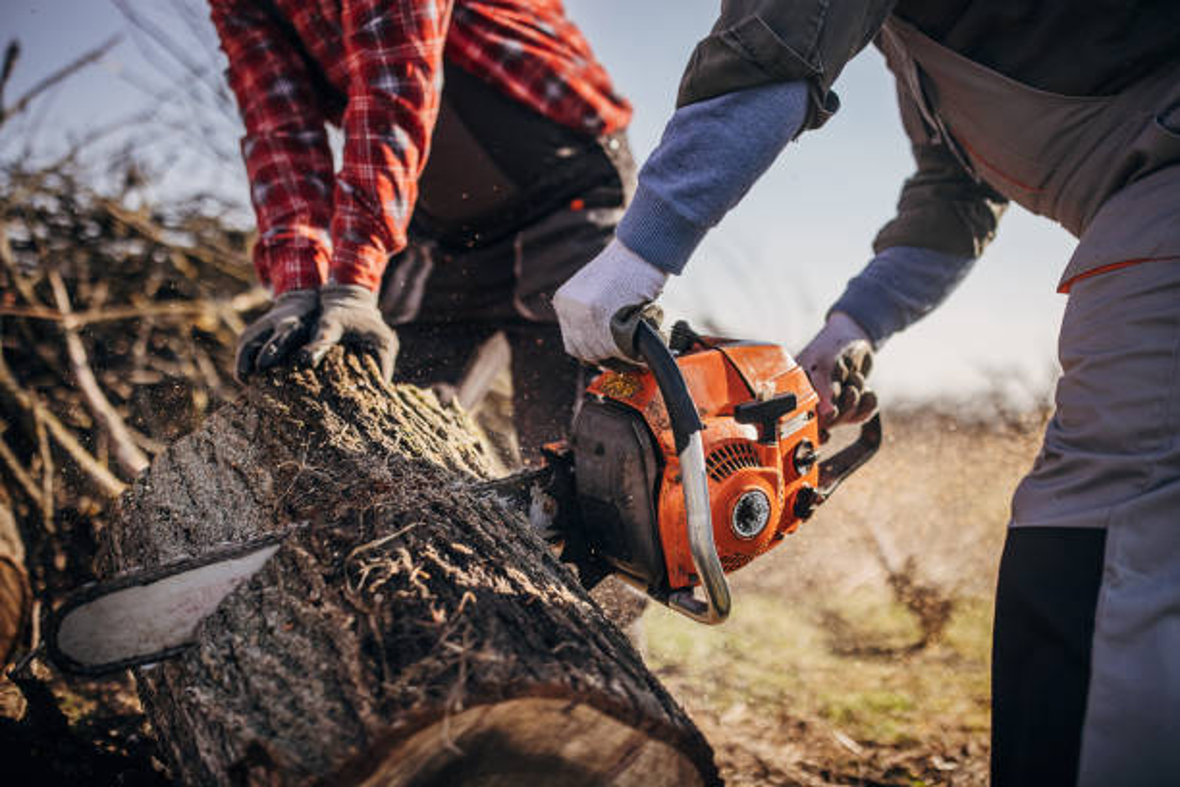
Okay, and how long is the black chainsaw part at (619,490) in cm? 19.3 cm
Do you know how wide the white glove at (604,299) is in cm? 11.4 cm
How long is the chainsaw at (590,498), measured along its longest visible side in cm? 87.8 cm
